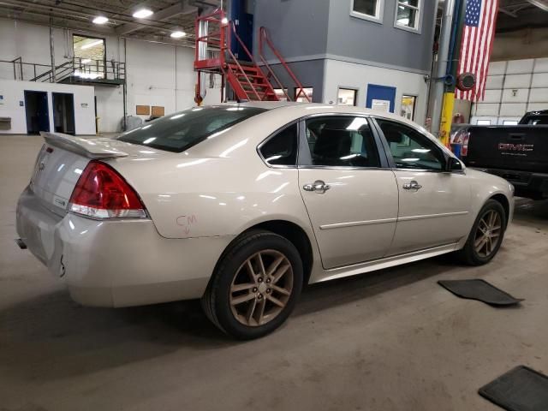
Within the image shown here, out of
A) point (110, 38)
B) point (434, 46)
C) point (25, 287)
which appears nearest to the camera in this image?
point (25, 287)

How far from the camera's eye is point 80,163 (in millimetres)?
2312

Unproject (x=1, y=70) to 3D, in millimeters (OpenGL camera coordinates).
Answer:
(-13794, 6821, -21375)

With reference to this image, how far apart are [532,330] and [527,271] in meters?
1.48

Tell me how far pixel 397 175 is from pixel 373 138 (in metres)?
0.35

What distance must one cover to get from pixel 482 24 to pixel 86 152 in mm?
10215

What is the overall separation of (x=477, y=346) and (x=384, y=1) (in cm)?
845

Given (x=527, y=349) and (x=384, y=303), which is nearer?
(x=527, y=349)

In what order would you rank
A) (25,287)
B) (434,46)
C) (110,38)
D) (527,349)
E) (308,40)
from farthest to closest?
(110,38)
(434,46)
(308,40)
(25,287)
(527,349)

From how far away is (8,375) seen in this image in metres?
2.23

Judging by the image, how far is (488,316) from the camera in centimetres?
322

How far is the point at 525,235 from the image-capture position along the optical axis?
5703mm

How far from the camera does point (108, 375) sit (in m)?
2.28

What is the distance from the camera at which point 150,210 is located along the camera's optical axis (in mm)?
2172

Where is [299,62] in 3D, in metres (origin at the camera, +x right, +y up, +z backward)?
(0.55, 3.11, -9.16)

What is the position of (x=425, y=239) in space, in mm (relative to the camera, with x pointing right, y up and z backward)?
(1313, -292, -3650)

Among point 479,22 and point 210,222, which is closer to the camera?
point 210,222

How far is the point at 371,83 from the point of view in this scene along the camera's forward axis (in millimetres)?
9258

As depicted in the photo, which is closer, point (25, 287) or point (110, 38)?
point (25, 287)

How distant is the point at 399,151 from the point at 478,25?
7875mm

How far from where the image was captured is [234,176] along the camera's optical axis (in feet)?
8.07

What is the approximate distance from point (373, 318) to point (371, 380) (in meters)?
0.78

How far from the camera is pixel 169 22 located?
72.9ft
